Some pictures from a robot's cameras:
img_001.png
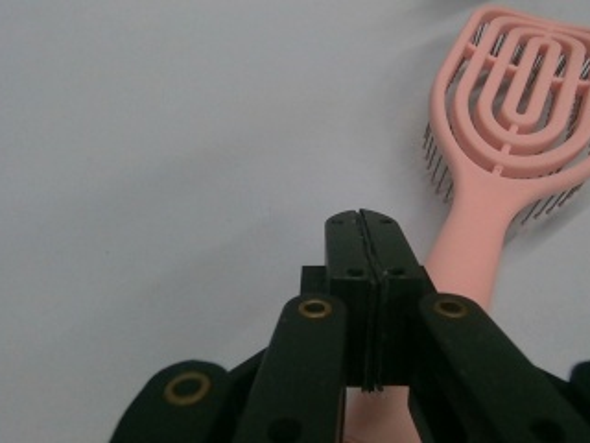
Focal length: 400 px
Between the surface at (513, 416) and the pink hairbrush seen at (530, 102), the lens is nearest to the surface at (513, 416).
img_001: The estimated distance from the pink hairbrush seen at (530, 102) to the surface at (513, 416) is 15 centimetres.
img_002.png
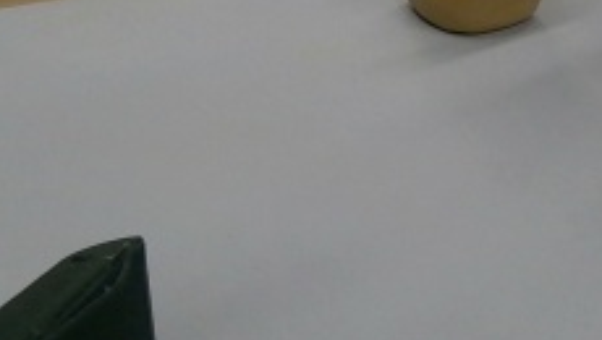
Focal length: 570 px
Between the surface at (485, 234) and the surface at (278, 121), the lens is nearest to the surface at (485, 234).
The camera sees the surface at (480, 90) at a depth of 29 centimetres.
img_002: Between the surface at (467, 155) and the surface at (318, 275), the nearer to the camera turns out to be the surface at (318, 275).
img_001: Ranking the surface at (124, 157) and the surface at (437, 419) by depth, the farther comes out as the surface at (124, 157).
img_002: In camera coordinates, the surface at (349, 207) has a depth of 22 centimetres.
